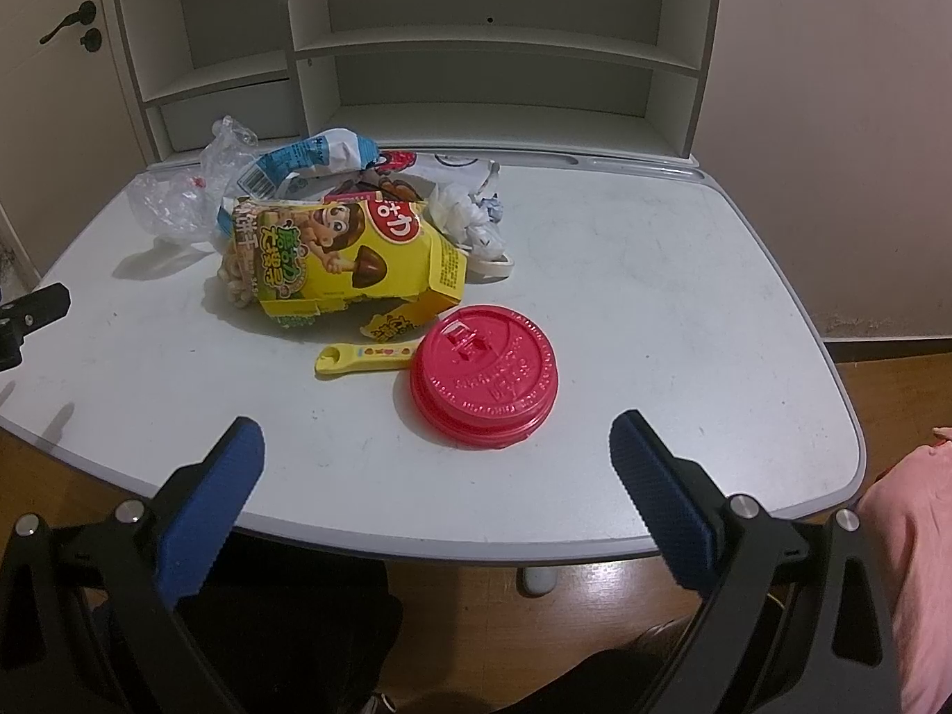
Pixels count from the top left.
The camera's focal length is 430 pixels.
Along the viewing direction, how far away is the yellow snack box (metres)? 0.242 m
Find the true width of the red plastic lid. Measure in metres. 0.078 m
If I'm looking through this camera, how far away is the small yellow scoop (metres)? 0.244 m
